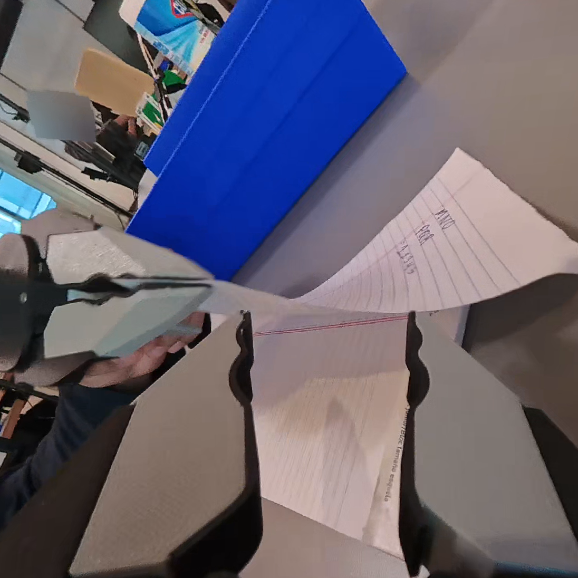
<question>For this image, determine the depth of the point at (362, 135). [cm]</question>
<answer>35.1 centimetres</answer>
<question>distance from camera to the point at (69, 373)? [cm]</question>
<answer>21.0 centimetres</answer>
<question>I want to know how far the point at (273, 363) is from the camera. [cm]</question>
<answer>28.4 centimetres</answer>
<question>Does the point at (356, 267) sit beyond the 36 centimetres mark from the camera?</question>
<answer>Nope</answer>
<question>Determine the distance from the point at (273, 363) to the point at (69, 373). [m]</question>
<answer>0.120 metres</answer>
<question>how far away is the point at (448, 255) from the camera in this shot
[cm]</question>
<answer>20.1 centimetres</answer>
